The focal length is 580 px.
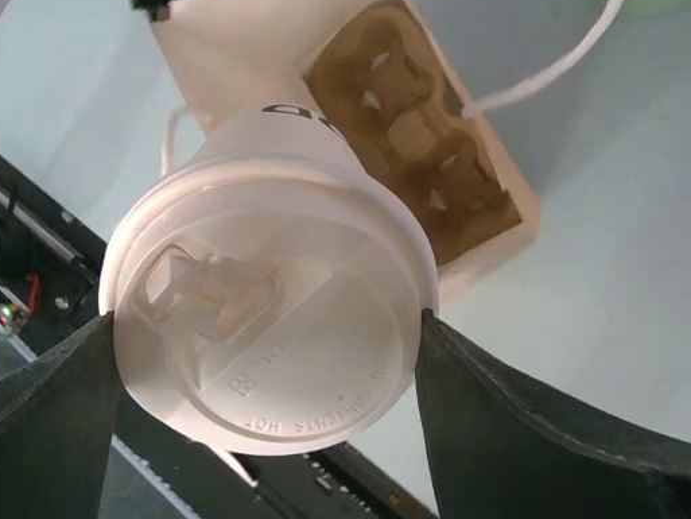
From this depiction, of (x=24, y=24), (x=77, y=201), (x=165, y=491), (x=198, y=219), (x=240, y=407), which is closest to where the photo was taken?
(x=198, y=219)

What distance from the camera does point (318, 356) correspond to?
0.146m

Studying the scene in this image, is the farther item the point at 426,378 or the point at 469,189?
the point at 469,189

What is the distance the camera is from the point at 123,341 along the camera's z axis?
139 mm

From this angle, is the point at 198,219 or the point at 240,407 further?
the point at 240,407

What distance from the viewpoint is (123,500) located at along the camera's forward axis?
0.576m

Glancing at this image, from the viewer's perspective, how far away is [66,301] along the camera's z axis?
62.1 cm

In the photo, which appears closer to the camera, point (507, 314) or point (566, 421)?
point (566, 421)

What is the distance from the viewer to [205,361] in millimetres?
144

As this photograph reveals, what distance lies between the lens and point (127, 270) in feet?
0.437

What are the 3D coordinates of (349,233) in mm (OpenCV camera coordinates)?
(0, -6, 132)

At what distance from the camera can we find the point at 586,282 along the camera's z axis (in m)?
0.524

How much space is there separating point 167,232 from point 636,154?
0.502m

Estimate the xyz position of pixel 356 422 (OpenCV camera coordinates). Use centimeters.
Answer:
(0.2, 4.3, 15.3)

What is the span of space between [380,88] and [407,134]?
0.045m

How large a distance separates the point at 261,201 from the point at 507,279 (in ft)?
1.445

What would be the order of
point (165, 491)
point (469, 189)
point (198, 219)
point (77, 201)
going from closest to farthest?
point (198, 219), point (469, 189), point (165, 491), point (77, 201)

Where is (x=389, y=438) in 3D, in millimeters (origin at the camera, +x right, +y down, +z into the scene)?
(39, 163, 537)

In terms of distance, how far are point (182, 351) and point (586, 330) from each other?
1.475 feet

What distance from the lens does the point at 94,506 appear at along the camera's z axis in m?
0.112

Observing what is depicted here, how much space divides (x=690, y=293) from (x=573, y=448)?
0.501 meters

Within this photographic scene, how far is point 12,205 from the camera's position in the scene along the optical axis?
660 millimetres
